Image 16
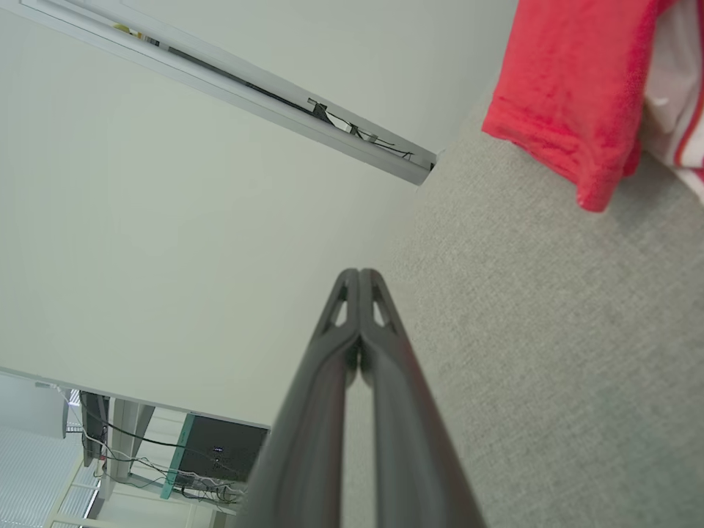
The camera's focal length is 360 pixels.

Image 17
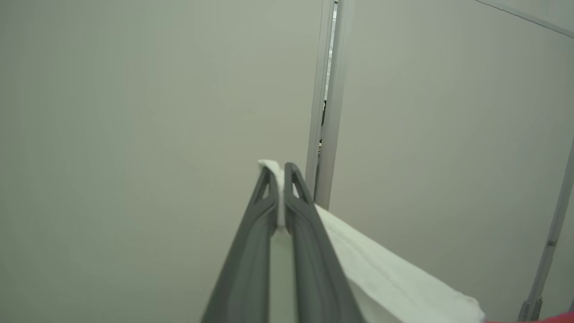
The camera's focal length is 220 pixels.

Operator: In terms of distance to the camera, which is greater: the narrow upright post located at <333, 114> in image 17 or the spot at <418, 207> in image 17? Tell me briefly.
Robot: The spot at <418, 207> in image 17 lies farther out.
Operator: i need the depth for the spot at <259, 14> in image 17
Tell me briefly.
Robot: 47.2 cm, roughly.
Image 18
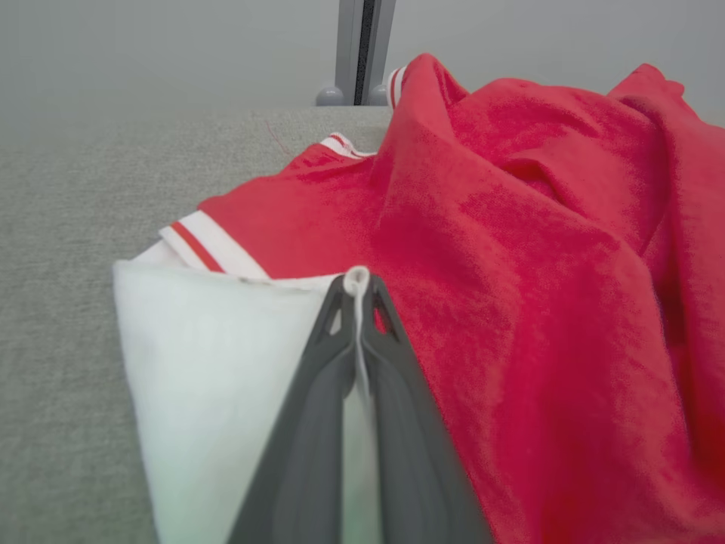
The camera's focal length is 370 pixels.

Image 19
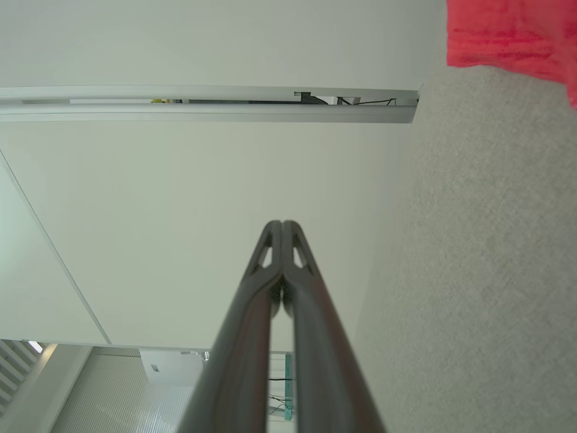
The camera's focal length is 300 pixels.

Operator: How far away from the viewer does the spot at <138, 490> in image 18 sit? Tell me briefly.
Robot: Looks like 9.2 cm.
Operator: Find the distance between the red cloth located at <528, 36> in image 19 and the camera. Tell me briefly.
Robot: Approximately 12.6 cm.
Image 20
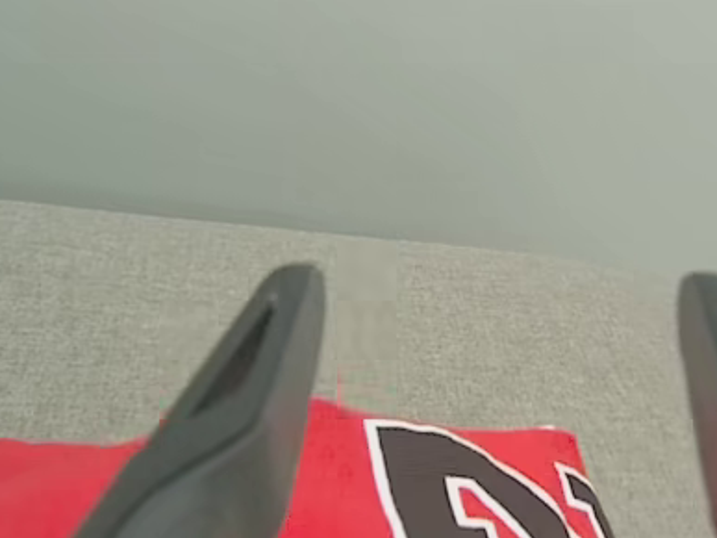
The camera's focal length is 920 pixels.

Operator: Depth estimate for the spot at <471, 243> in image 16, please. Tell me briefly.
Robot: Somewhere near 25.1 cm.
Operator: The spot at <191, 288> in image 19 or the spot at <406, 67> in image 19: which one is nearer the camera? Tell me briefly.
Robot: The spot at <406, 67> in image 19 is closest.
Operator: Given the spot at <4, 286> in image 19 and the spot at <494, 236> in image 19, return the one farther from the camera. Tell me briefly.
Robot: The spot at <4, 286> in image 19, it's more distant.
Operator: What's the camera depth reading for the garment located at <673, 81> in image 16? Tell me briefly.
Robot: Roughly 11.4 cm.
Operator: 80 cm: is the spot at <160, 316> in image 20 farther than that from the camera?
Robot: No.
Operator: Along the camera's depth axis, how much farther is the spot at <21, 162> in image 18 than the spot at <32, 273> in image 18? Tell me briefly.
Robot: Close to 4.5 cm.
